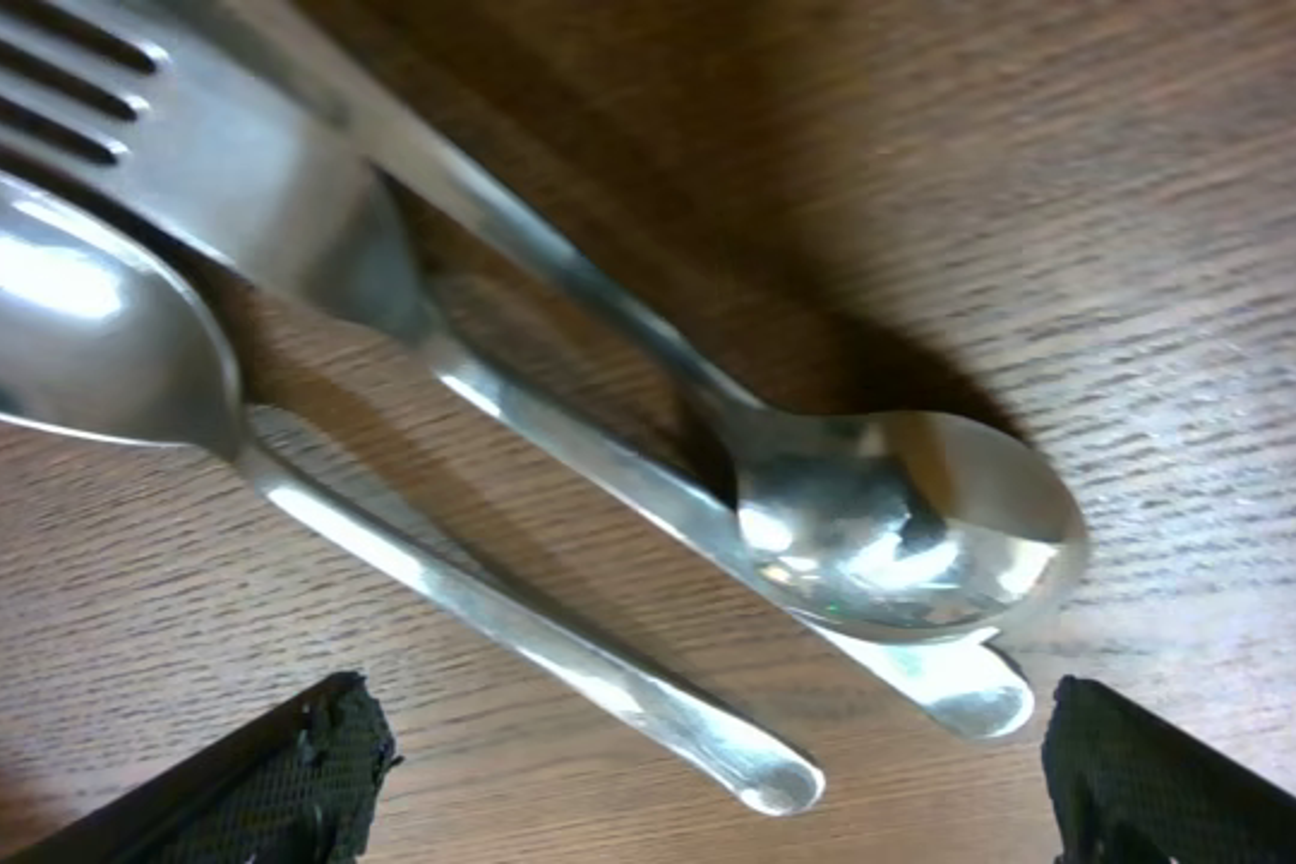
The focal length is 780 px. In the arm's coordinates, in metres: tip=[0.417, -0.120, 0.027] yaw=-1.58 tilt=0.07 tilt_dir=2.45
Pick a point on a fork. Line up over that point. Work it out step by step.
Fork: at (195, 128)
Spot straight below the gripper: (718, 547)
Offset right in the picture ≈ -0.064 m
Offset up in the picture ≈ 0.064 m
Picture right, in the arm's axes = (cos(yaw), sin(yaw)) = (cos(-1.58), sin(-1.58)) = (-0.009, -1.000)
Picture up, in the arm's axes = (-sin(yaw), cos(yaw)) = (1.000, -0.009)
Move = offset right · picture right + offset up · picture up = -0.064 · (-0.009, -1.000) + 0.064 · (1.000, -0.009) = (0.065, 0.063) m
New position = tip + move = (0.417, -0.120) + (0.065, 0.063) = (0.482, -0.057) m
Length of the move = √(0.065² + 0.063²) = 0.091 m
Lined up before moving (within 0.02 m)? 0.091 ≥ 0.02, so no
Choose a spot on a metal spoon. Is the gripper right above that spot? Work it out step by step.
Metal spoon: at (910, 519)
Spot straight below the gripper: (718, 547)
Offset right in the picture ≈ 0.028 m
Offset up in the picture ≈ 0.012 m
Picture right, in the arm's axes = (cos(yaw), sin(yaw)) = (cos(-1.58), sin(-1.58)) = (-0.009, -1.000)
Picture up, in the arm's axes = (-sin(yaw), cos(yaw)) = (1.000, -0.009)
Move = offset right · picture right + offset up · picture up = 0.028 · (-0.009, -1.000) + 0.012 · (1.000, -0.009) = (0.012, -0.028) m
New position = tip + move = (0.417, -0.120) + (0.012, -0.028) = (0.429, -0.148) m
Length of the move = √(0.012² + (-0.028)²) = 0.030 m
Lined up (within 0.02 m)? 0.030 ≥ 0.02, so no
